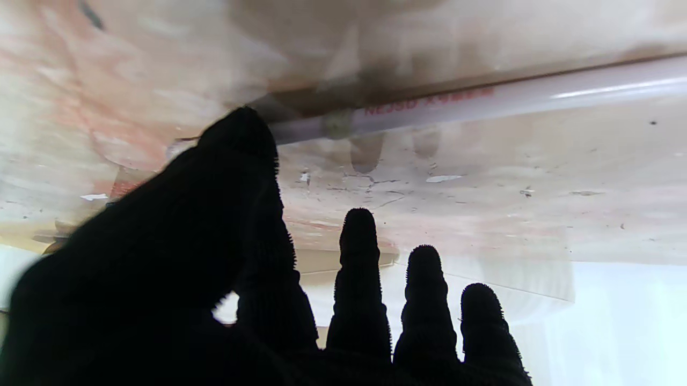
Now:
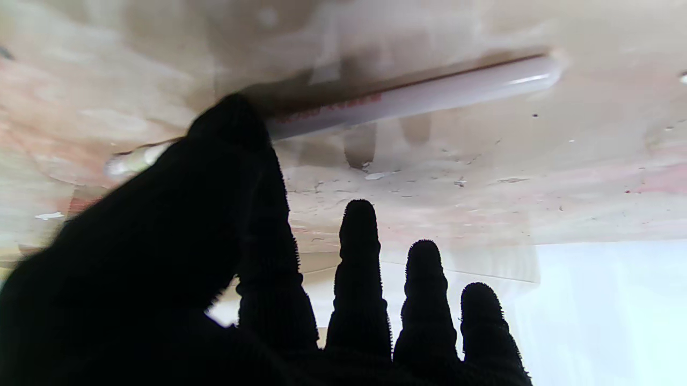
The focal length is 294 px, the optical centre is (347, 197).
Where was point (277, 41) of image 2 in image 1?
[400, 19]
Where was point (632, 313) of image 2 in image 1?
[675, 342]
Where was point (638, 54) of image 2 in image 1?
out of view
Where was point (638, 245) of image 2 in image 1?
[686, 269]
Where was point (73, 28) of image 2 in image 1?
out of view
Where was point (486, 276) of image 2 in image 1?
[516, 289]
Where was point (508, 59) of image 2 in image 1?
[656, 55]
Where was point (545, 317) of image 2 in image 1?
[578, 337]
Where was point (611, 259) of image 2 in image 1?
[655, 282]
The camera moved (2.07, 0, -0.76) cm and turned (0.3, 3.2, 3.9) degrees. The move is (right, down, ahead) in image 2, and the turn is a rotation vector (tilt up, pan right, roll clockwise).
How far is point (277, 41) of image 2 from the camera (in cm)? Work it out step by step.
In image 1: (400, 19)
Lens distortion: small
Without the rotation = (400, 19) rotated by (-0.3, -3.2, -3.9) degrees = (371, 20)
Disparity in x = 371 − 277 = 94 px
Pixels from centre = 371 − 347 = 24 px
Depth = (focal length × move right − pixels from centre × move ahead) ÷ disparity = (294 × 2.07 − 24 × (-0.76)) ÷ 94 = (608.58 − (-18.24)) ÷ 94 = 626.82 ÷ 94 = 6.7 cm
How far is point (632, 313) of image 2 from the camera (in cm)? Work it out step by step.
In image 1: (675, 342)
Lens distortion: too large to triangulate
Depth by eye ≈ 38.7 cm
